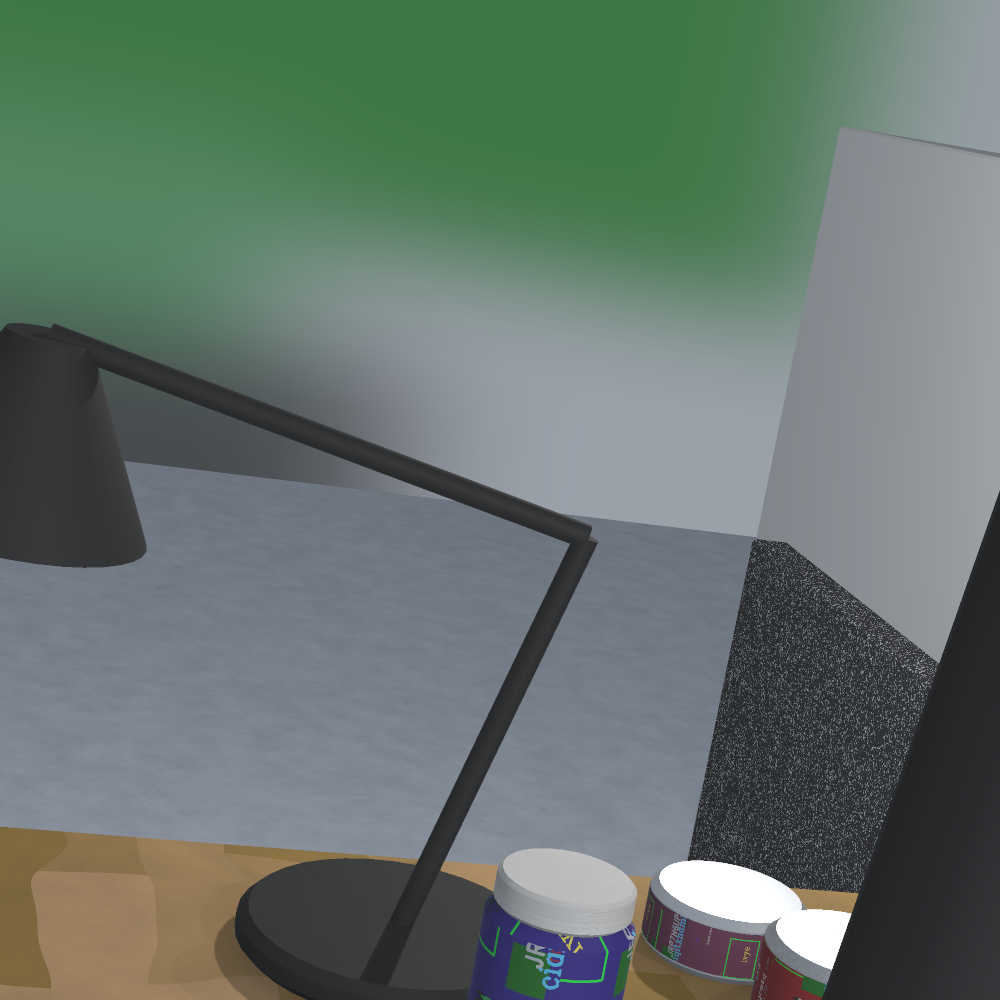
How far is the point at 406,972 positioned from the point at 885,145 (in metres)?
2.381

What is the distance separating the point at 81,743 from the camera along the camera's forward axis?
10.948 feet

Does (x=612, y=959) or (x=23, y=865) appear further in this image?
(x=23, y=865)

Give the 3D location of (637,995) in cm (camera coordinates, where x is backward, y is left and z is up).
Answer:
(-103.1, -6.9, -24.9)

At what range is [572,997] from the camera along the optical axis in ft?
2.842

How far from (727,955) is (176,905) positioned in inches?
11.14

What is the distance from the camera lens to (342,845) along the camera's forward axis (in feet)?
10.205

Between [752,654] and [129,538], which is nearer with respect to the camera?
[129,538]

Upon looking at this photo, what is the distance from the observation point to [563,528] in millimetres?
980

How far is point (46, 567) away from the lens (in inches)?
168.45

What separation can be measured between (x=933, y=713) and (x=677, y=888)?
69.9cm

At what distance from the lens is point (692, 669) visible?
4361 millimetres

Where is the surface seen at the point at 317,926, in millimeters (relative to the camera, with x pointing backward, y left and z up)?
(-1003, 89, -209)

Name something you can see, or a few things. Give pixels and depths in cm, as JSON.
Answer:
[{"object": "jar", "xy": [555, 929], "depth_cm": 86.2}]

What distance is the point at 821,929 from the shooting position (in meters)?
0.870

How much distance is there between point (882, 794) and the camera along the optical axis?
2.196 meters

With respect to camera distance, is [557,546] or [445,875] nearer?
[445,875]

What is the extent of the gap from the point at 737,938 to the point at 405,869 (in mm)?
178
